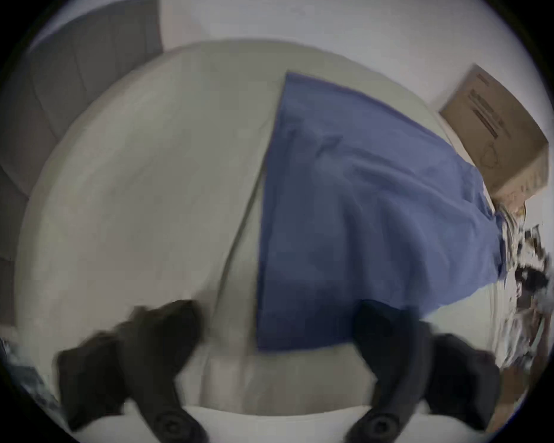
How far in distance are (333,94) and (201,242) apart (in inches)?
10.88

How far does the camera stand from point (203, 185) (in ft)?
0.388

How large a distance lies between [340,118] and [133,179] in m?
0.238

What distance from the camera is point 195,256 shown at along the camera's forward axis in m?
0.101

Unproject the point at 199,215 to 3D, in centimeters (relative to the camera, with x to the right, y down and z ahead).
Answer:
(-5.5, -0.5, 11.0)

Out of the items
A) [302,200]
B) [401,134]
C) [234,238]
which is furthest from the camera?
[401,134]

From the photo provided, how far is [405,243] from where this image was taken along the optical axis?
0.131 metres

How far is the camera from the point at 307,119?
165 millimetres

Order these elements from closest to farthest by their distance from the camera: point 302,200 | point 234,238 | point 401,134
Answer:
point 234,238 → point 302,200 → point 401,134

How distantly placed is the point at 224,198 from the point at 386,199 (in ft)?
0.495

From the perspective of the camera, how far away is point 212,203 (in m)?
0.114

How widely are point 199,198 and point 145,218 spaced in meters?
0.046

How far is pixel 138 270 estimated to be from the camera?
8.8cm

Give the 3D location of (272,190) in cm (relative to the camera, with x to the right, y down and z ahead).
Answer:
(-0.4, -2.4, 12.8)

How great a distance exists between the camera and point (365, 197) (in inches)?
5.60

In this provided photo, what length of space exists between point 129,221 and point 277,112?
178 millimetres

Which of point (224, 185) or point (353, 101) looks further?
point (353, 101)

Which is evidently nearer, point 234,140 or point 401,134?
point 234,140

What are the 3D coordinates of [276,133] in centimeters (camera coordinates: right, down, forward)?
(-0.1, -8.5, 14.8)

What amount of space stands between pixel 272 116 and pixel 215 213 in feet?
0.398

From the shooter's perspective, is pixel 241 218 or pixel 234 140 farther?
pixel 234 140

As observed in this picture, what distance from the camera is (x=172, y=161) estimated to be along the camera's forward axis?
0.122 m

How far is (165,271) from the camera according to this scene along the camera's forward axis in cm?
9.3
